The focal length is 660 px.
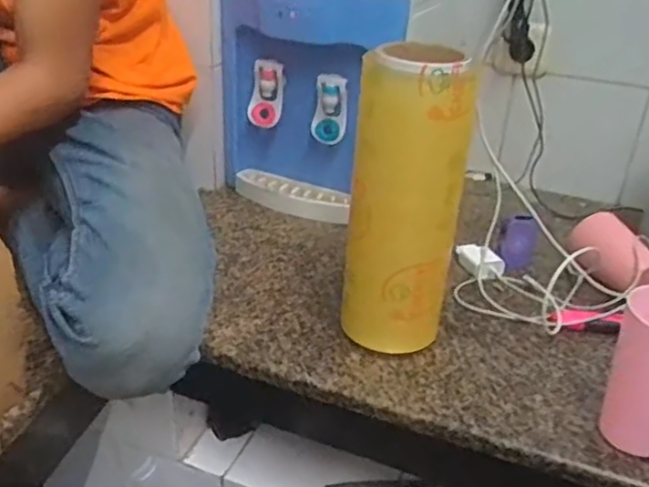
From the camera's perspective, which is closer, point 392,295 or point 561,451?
point 561,451

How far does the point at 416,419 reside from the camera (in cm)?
65.5

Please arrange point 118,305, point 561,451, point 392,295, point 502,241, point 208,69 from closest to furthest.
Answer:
1. point 118,305
2. point 561,451
3. point 392,295
4. point 502,241
5. point 208,69

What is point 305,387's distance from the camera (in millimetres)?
688

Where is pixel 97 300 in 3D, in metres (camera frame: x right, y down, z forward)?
(-0.190, 0.048, 0.555)

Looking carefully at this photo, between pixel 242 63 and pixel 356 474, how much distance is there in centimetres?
57.3

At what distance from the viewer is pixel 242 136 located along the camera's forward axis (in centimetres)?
100.2

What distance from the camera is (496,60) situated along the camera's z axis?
3.352 feet

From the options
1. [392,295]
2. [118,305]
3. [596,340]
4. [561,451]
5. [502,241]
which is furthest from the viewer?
[502,241]

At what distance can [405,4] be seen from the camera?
2.672ft

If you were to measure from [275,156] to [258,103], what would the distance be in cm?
8.9

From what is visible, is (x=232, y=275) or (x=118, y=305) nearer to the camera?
(x=118, y=305)

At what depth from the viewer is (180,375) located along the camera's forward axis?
618mm

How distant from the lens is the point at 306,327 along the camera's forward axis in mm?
757

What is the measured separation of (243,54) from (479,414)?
1.896ft

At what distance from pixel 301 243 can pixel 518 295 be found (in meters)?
0.29

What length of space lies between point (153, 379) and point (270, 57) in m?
0.50

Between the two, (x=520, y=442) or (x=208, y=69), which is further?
(x=208, y=69)

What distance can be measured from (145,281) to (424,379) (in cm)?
30.6

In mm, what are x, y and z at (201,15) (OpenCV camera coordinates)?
(-170, -315, 920)

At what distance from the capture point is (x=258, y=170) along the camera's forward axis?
1032 mm

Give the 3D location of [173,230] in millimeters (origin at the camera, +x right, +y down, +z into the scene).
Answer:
(-142, -12, 625)

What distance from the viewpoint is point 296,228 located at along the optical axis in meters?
0.96
